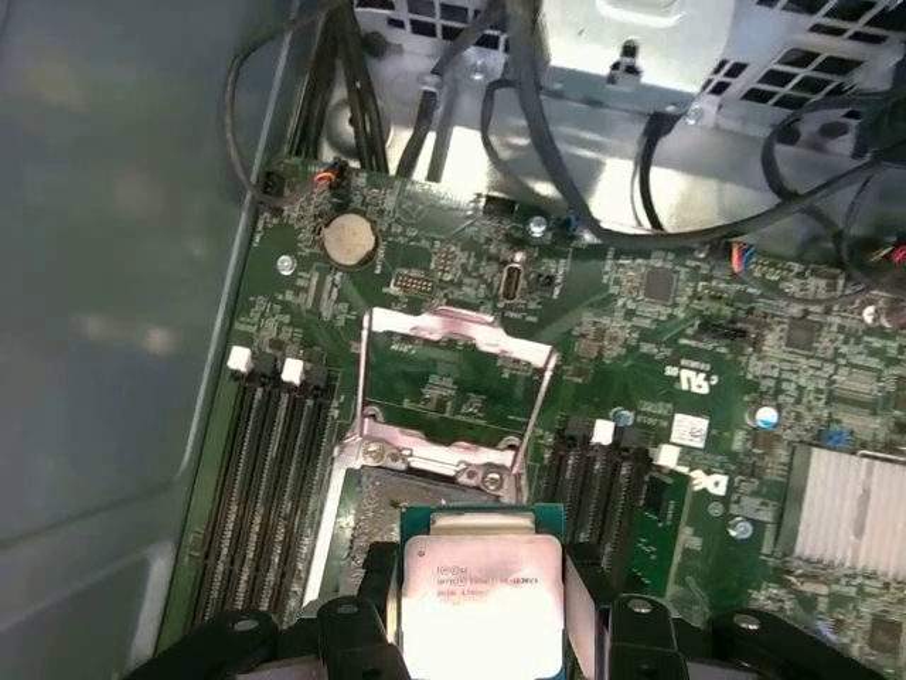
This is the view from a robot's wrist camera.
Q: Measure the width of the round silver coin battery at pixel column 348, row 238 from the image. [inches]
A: 0.8 in.
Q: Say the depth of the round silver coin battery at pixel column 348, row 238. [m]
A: 0.218 m.
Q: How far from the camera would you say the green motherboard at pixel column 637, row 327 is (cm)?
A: 22.0 cm.
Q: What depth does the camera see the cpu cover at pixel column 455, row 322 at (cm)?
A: 22.0 cm.
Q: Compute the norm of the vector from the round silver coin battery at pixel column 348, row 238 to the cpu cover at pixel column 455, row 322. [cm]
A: 5.2 cm.
